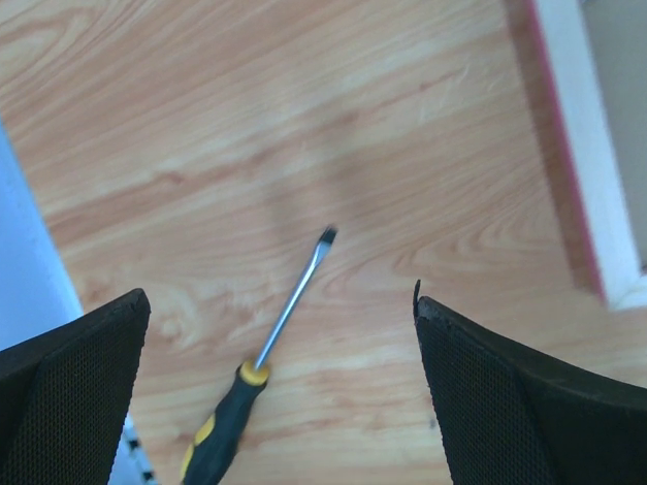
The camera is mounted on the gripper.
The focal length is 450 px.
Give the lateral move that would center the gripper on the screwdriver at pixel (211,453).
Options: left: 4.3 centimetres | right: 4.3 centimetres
left: 4.3 centimetres
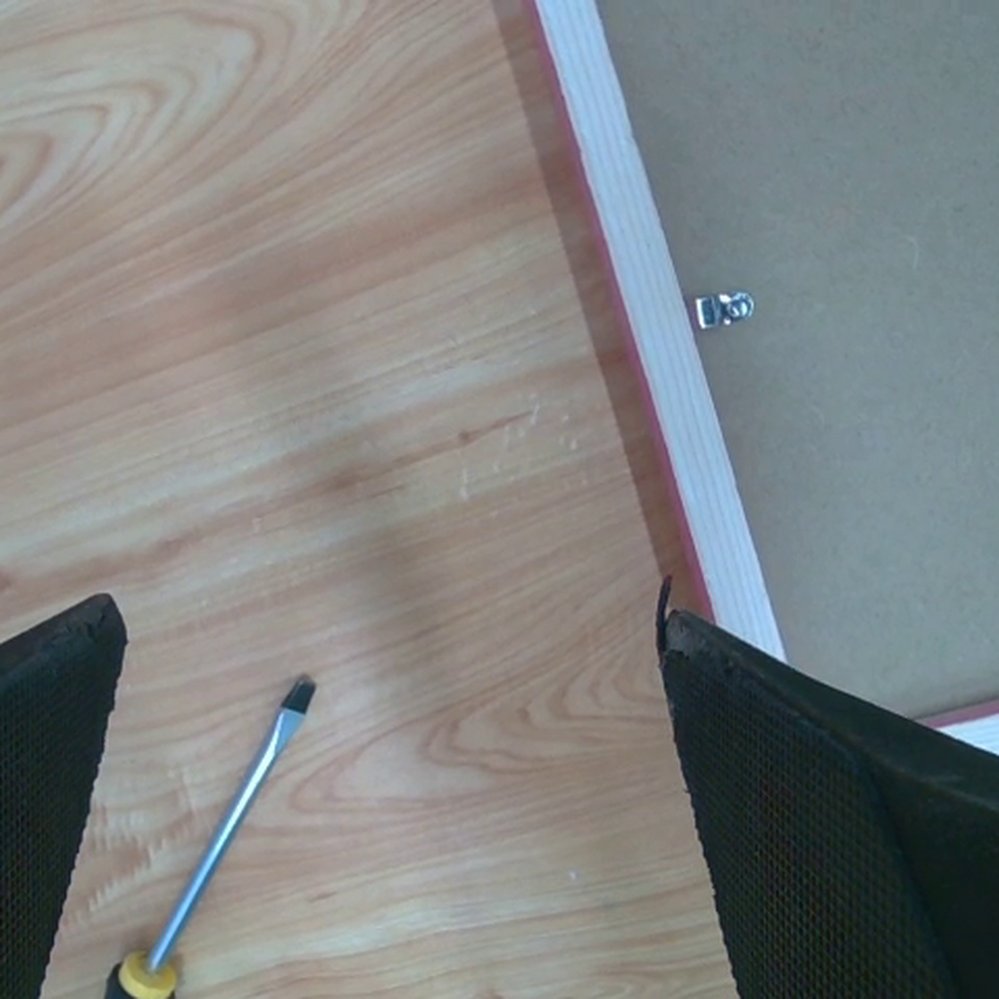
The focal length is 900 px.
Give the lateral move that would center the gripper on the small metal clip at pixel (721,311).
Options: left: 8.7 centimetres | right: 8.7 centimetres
right: 8.7 centimetres
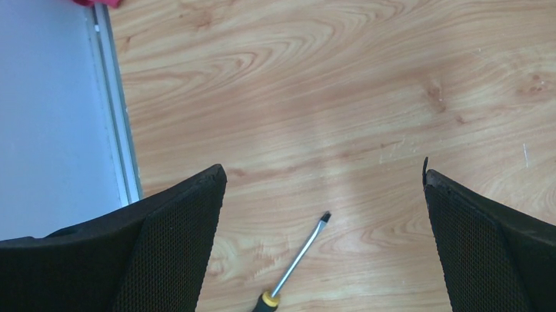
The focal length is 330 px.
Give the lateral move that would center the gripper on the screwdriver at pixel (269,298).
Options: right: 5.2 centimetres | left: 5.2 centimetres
left: 5.2 centimetres
